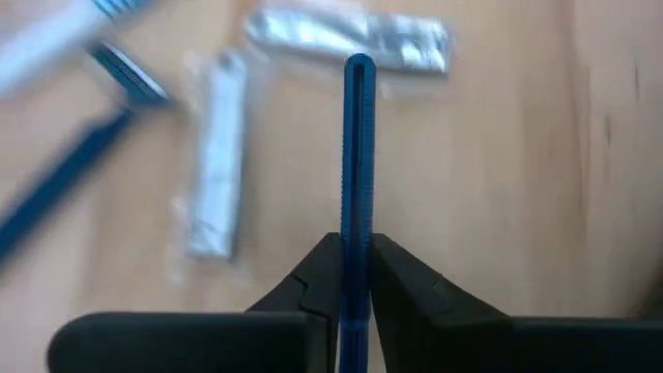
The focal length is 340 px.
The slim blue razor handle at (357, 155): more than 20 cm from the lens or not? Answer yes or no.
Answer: No
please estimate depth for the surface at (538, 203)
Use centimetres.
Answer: 12.0
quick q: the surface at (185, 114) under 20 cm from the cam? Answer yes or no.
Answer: Yes
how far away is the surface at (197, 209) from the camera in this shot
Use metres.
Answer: 0.118
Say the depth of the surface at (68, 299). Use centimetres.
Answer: 12.9
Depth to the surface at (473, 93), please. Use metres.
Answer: 0.128
